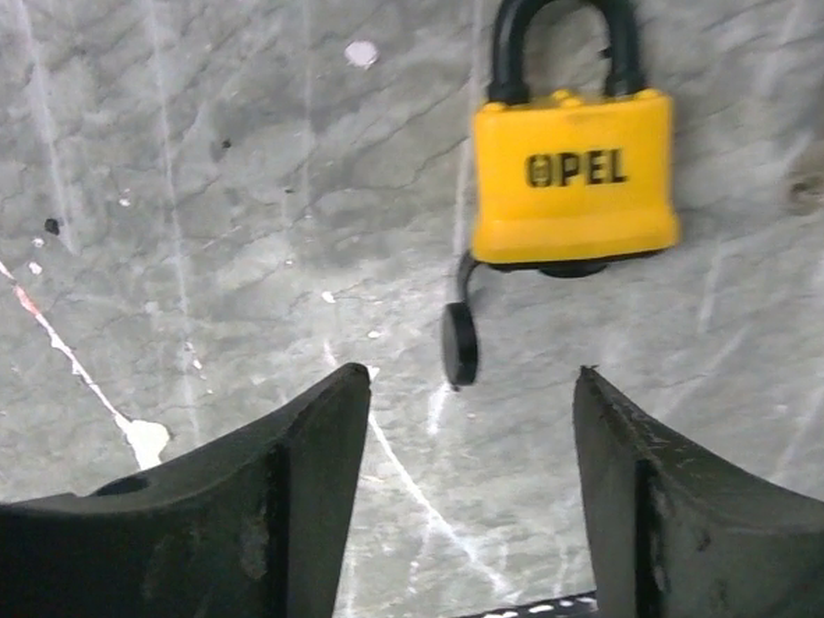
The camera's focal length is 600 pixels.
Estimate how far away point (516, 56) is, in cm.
13.2
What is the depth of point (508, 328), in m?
0.185
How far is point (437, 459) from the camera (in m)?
0.212
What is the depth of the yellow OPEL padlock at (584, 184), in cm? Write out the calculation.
True size ~ 4.5 cm
Opposite edges: (475, 168), (670, 198)
Apparent size = sqrt((670 - 475)**2 + (198 - 168)**2) = 197 px
Depth = focal length * true size / apparent size = 600 * 4.5 / 197 = 13.7 cm
